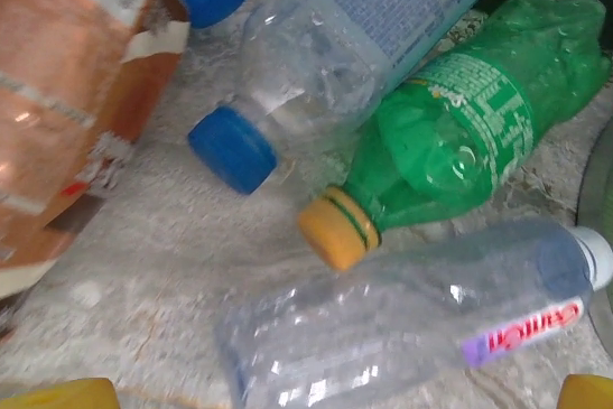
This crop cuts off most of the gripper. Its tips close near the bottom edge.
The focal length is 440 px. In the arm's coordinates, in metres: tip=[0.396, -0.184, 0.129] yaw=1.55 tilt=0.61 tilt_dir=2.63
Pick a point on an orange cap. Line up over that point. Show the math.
Orange cap: at (340, 228)
Going straight down, the gripper lands at: (277, 351)
Error right in the image ≈ 0.023 m
Error up in the image ≈ 0.044 m
Image right, in the arm's axes = (cos(yaw), sin(yaw)) = (cos(1.55), sin(1.55)) = (0.021, 1.000)
Image up, in the arm's axes = (-sin(yaw), cos(yaw)) = (-1.000, 0.021)
Move = error right × image right + error up × image up = 0.023 × (0.021, 1.000) + 0.044 × (-1.000, 0.021) = (-0.044, 0.024) m
Target = tip + move = (0.396, -0.184) + (-0.044, 0.024) = (0.352, -0.160) m
Length of the move = √((-0.044)² + 0.024²) = 0.050 m
Lined up before the move (within 0.02 m)? 0.050 ≥ 0.02, so no
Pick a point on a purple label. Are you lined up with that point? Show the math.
Purple label: at (480, 350)
Going straight down, the gripper lands at: (277, 351)
Error right in the image ≈ 0.079 m
Error up in the image ≈ -0.002 m
Image right, in the arm's axes = (cos(yaw), sin(yaw)) = (cos(1.55), sin(1.55)) = (0.021, 1.000)
Image up, in the arm's axes = (-sin(yaw), cos(yaw)) = (-1.000, 0.021)
Move = error right × image right + error up × image up = 0.079 × (0.021, 1.000) + (-0.002) × (-1.000, 0.021) = (0.004, 0.079) m
Target = tip + move = (0.396, -0.184) + (0.004, 0.079) = (0.400, -0.105) m
Length of the move = √(0.004² + 0.079²) = 0.079 m
Lined up (within 0.02 m)? 0.079 ≥ 0.02, so no
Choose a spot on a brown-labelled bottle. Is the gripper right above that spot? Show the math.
Brown-labelled bottle: at (56, 113)
Going straight down, the gripper lands at: (277, 351)
Error right in the image ≈ -0.069 m
Error up in the image ≈ 0.074 m
Image right, in the arm's axes = (cos(yaw), sin(yaw)) = (cos(1.55), sin(1.55)) = (0.021, 1.000)
Image up, in the arm's axes = (-sin(yaw), cos(yaw)) = (-1.000, 0.021)
Move = error right × image right + error up × image up = -0.069 × (0.021, 1.000) + 0.074 × (-1.000, 0.021) = (-0.075, -0.067) m
Target = tip + move = (0.396, -0.184) + (-0.075, -0.067) = (0.321, -0.251) m
Length of the move = √((-0.075)² + (-0.067)²) = 0.101 m
Lined up (within 0.02 m)? 0.101 ≥ 0.02, so no
